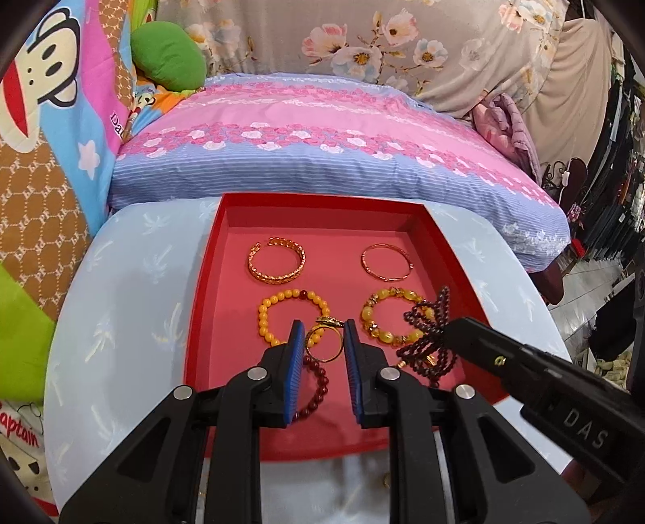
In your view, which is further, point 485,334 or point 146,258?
point 146,258

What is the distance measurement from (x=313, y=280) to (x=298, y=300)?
0.029 metres

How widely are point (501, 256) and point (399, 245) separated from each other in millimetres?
199

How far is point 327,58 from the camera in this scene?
2.575ft

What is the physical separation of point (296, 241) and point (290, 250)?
1.6cm

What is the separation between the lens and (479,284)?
277 millimetres

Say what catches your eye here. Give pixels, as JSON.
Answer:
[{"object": "beads", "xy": [423, 319]}, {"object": "yellow bead bracelet", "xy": [282, 308]}, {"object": "gold ring", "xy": [323, 345]}, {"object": "gold chain cuff", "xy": [277, 260]}, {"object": "thin bangle", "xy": [387, 262]}, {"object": "dark red bead bracelet", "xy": [317, 383]}]

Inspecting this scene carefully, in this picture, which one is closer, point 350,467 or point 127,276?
point 350,467

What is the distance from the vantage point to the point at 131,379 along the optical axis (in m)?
0.146

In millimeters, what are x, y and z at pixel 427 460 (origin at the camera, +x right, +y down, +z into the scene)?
(25, 47, 41)

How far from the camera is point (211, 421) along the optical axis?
0.062 meters

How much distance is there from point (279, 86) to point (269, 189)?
1.933 feet

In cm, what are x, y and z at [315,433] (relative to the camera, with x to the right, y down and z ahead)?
(-0.5, 12.6, 15.1)

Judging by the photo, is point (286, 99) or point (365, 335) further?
point (286, 99)

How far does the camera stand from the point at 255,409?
6.5 cm

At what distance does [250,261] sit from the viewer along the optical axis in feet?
0.790

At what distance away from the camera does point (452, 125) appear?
838mm

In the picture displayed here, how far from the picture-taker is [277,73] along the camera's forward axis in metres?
0.811
